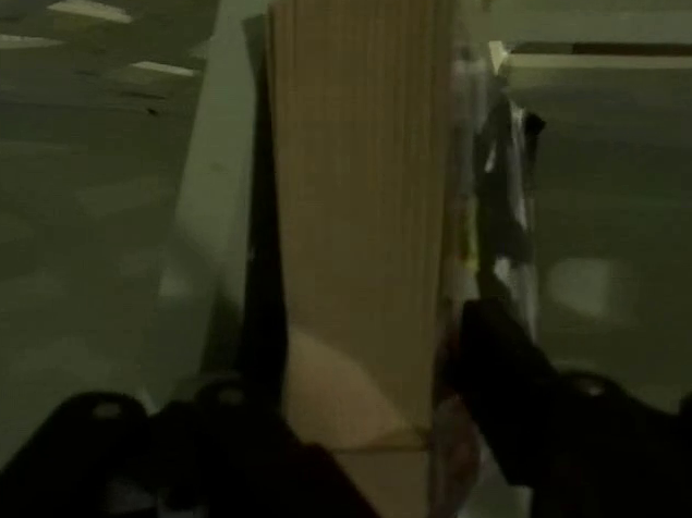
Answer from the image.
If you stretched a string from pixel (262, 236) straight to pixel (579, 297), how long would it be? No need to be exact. 0.22 m
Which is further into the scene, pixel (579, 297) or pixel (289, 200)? pixel (579, 297)
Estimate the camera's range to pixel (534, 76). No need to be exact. 0.30 m
